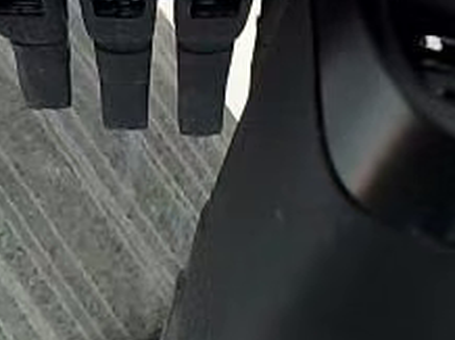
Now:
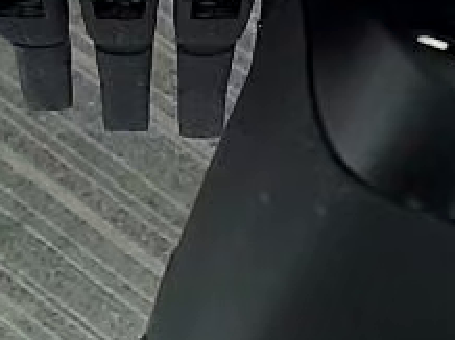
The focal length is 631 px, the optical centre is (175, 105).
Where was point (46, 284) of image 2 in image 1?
out of view
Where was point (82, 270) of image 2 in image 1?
out of view
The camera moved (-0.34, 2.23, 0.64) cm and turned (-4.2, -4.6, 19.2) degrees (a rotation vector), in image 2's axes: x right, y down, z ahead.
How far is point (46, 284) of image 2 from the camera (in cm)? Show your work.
Match in image 1: out of view, so can't triangulate
Depth by eye ≈ 57.8 cm
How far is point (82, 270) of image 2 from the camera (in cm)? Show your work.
Match in image 1: out of view, so can't triangulate
Depth by eye ≈ 58.1 cm
